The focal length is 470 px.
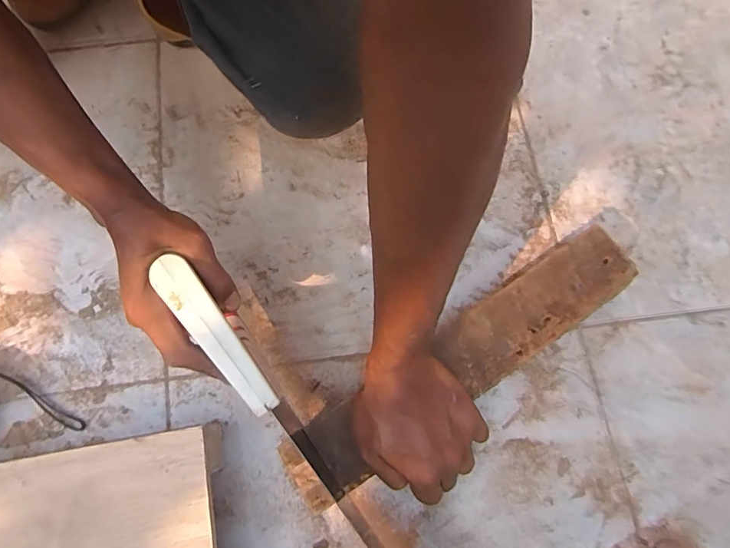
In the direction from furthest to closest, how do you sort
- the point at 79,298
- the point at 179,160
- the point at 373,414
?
the point at 179,160 → the point at 79,298 → the point at 373,414

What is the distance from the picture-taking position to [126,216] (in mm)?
318

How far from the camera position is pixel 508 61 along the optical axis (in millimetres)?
197

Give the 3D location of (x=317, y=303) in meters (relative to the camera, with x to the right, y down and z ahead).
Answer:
(-0.049, 0.029, 0.461)

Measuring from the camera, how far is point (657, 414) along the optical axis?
45.5cm

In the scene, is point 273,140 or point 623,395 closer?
point 623,395

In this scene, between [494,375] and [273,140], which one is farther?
[273,140]

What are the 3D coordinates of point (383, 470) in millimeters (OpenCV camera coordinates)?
(13, 150, 359)

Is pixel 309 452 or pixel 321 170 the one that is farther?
pixel 321 170

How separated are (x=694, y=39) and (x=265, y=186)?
53.0cm

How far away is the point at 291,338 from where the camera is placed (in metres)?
0.451

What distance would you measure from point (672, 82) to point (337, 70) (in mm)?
455

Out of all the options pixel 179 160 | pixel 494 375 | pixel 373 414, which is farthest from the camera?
pixel 179 160

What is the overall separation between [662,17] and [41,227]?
29.94 inches

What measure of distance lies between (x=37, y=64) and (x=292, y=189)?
0.818 feet

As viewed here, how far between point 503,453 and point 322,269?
0.240 m

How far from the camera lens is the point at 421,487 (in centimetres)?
35.0

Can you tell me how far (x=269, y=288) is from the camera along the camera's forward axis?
46.2 cm

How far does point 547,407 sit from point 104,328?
0.430m

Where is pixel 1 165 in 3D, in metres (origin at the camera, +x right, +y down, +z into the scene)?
(-0.401, -0.120, 0.480)

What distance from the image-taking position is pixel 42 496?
0.332 m

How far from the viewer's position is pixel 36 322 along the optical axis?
1.430 ft

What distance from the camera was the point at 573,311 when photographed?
42.4 cm
